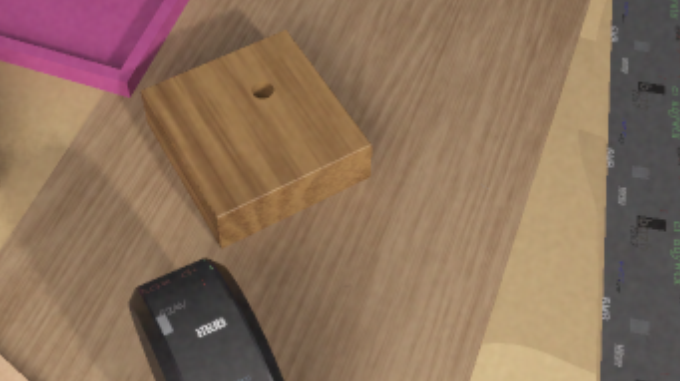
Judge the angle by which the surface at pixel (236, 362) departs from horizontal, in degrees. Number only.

19

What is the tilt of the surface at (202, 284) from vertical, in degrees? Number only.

64

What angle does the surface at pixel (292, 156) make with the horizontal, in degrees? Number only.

0

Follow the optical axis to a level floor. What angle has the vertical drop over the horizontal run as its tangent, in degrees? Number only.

56

